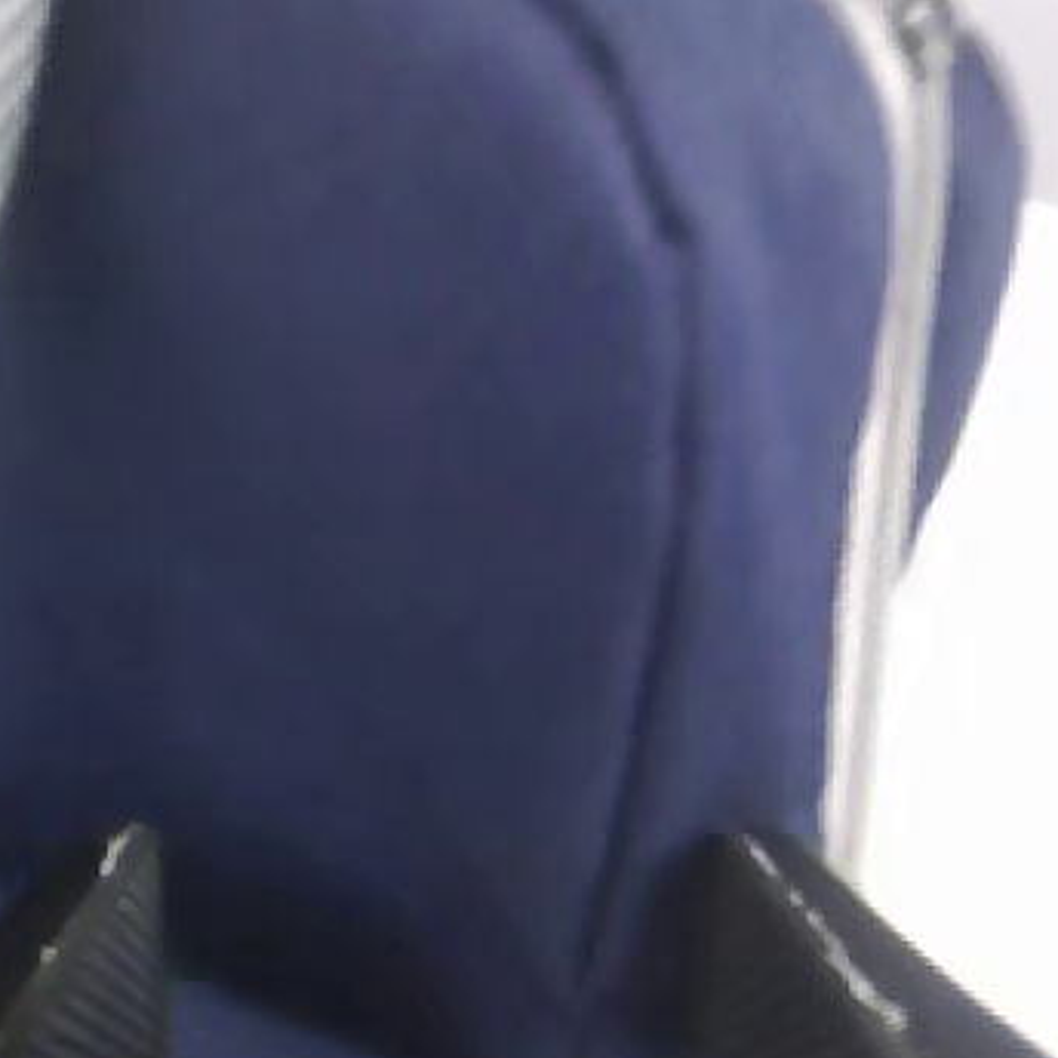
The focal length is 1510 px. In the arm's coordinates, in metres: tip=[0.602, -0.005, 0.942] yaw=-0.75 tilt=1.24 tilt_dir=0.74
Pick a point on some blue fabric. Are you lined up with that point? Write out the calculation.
Blue fabric: pixel (364, 512)
Going straight down, the gripper lands at: (439, 935)
Offset right in the image ~ -0.012 m
Offset up in the image ~ 0.013 m
Image right, in the arm's axes = (cos(yaw), sin(yaw)) = (cos(-0.75), sin(-0.75)) = (0.732, -0.682)
Image up, in the arm's axes = (-sin(yaw), cos(yaw)) = (0.682, 0.732)
Move = offset right * image right + offset up * image up = -0.012 * (0.732, -0.682) + 0.013 * (0.682, 0.732) = (0.000, 0.018) m
Goal = tip + move = (0.602, -0.005) + (0.000, 0.018) = (0.602, 0.013) m
Length of the move = sqrt(0.000**2 + 0.018**2) = 0.018 m
Lined up (within 0.02 m)? 0.018 < 0.02, so yes
